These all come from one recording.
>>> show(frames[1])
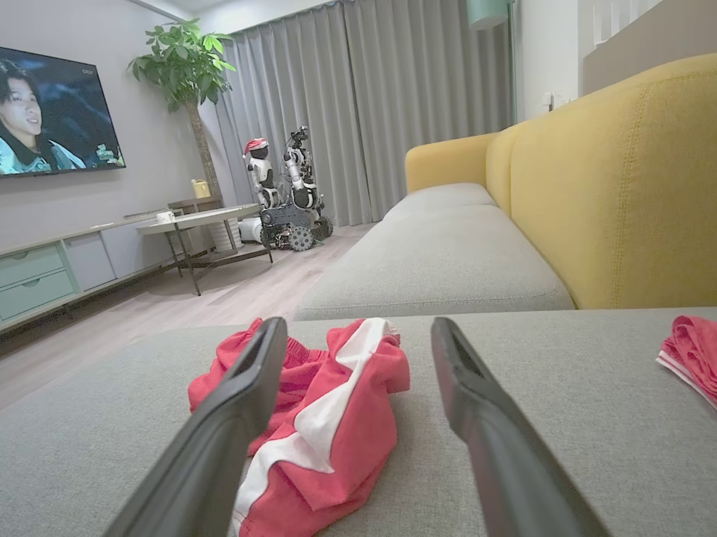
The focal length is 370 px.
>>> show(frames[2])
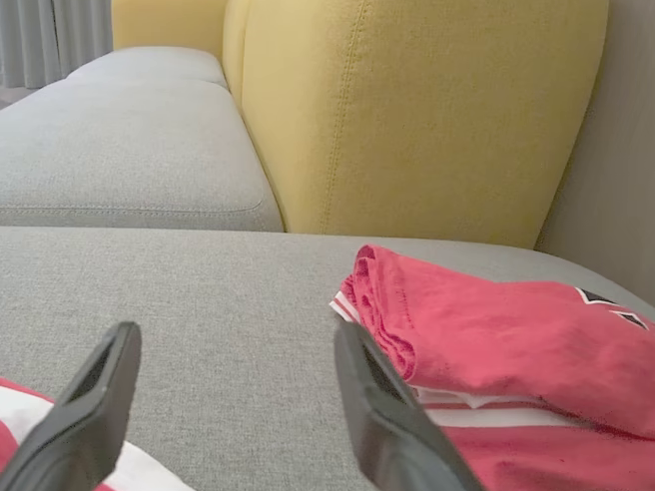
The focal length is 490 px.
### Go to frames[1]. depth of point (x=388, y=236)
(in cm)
about 118 centimetres

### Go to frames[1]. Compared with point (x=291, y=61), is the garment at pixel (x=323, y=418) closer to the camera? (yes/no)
yes

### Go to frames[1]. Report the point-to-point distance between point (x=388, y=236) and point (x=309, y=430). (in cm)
about 97 centimetres

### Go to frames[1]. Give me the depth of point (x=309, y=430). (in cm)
about 23 centimetres

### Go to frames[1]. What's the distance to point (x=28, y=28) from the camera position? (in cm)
about 218 centimetres

